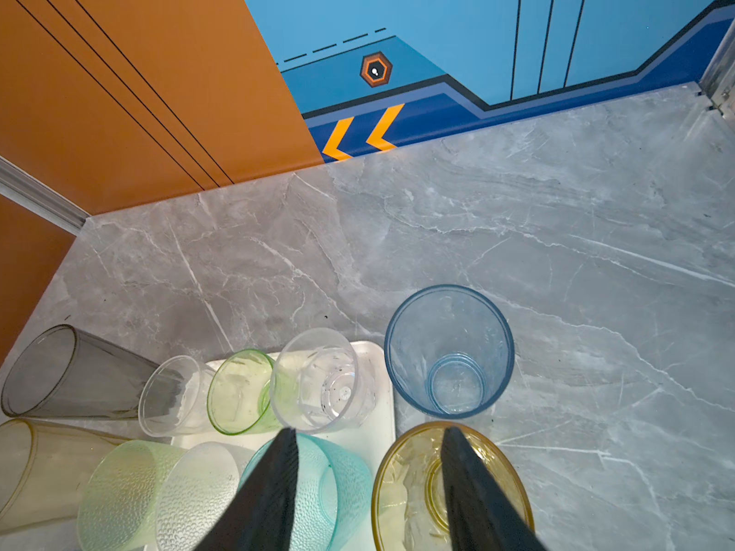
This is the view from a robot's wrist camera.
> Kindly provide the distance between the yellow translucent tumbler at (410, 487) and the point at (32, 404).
approx. 38.0 centimeters
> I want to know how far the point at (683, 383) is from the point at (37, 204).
approx. 107.8 centimeters
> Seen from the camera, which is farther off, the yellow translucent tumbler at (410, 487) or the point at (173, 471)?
the point at (173, 471)
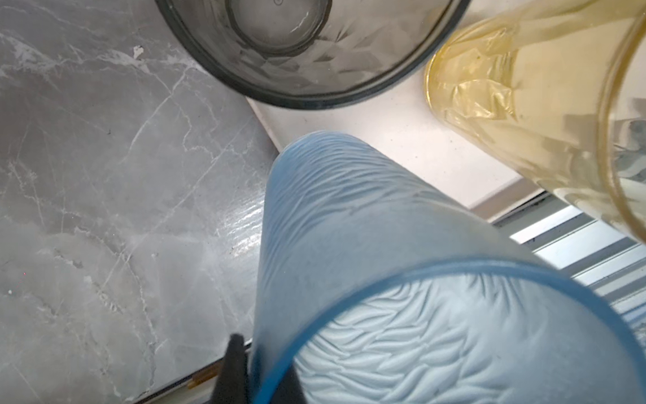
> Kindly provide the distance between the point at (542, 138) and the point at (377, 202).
approx. 6.6 centimeters
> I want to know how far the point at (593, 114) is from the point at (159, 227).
approx. 22.7 centimeters
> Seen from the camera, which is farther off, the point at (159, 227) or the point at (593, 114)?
the point at (159, 227)
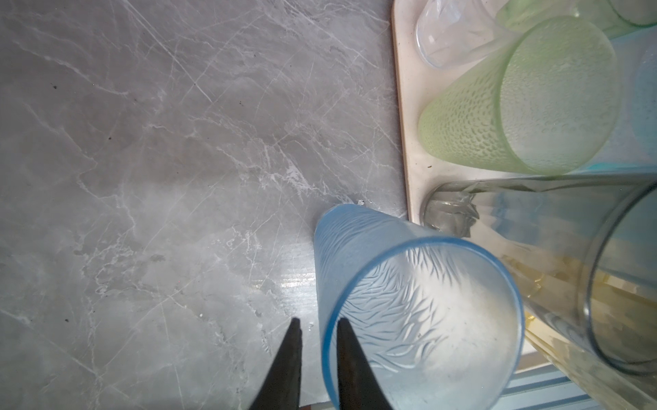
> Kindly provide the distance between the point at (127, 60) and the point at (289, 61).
approx. 13.1 centimeters
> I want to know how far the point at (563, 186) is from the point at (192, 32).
approx. 26.8 centimeters
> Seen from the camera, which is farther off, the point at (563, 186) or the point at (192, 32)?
the point at (192, 32)
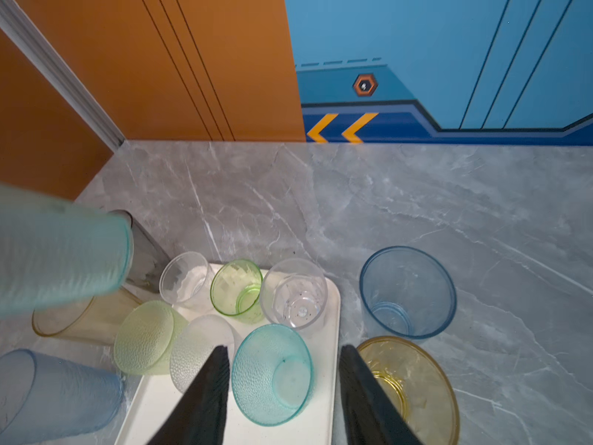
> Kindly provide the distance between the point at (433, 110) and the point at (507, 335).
approx. 37.7 centimeters
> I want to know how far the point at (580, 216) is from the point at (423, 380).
approx. 39.4 centimeters
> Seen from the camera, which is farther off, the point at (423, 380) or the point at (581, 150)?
the point at (581, 150)
